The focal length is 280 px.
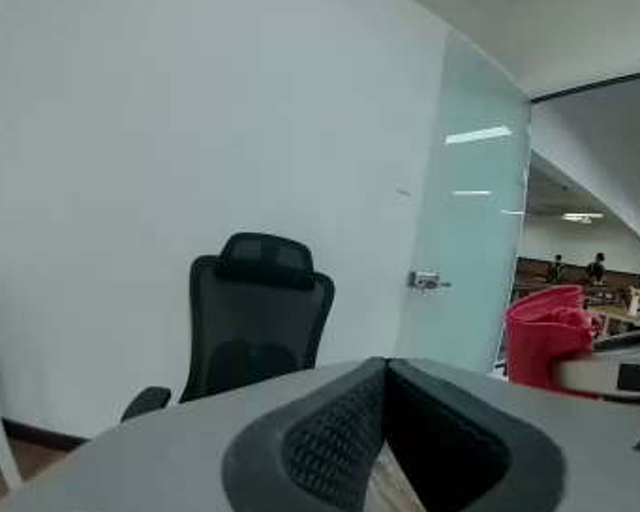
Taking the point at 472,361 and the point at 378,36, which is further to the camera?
the point at 472,361

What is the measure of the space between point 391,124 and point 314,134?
39.9 cm

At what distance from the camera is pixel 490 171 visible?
1.429 m

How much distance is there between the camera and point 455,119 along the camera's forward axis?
4.374 feet

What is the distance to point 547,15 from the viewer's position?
1.209 metres

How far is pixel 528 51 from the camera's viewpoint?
1.396 m

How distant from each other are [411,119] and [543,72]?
3.969ft

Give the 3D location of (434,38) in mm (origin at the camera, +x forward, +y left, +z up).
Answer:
(1236, -606, 1242)

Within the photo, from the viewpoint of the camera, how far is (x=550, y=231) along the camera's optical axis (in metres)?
3.799

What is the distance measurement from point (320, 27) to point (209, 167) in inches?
31.79

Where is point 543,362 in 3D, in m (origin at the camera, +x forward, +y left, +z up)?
(0.163, -0.158, -0.085)

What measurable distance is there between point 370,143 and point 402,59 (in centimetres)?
52.5

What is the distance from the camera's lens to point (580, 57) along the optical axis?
3.466 ft

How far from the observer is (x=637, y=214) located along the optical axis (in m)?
3.084

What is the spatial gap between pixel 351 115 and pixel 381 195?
401 mm

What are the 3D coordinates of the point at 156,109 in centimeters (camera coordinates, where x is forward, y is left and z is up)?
(94.2, 63.3, 52.0)

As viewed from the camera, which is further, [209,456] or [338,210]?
[338,210]

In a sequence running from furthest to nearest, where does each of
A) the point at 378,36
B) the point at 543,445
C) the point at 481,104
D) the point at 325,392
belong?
the point at 481,104 → the point at 378,36 → the point at 325,392 → the point at 543,445

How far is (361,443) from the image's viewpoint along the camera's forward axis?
0.304 ft

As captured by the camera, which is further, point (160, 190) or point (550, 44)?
point (550, 44)

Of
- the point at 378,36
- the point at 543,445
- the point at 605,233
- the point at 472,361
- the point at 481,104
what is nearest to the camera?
the point at 543,445

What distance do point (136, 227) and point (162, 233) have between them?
0.099 m

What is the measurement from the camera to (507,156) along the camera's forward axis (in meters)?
1.455
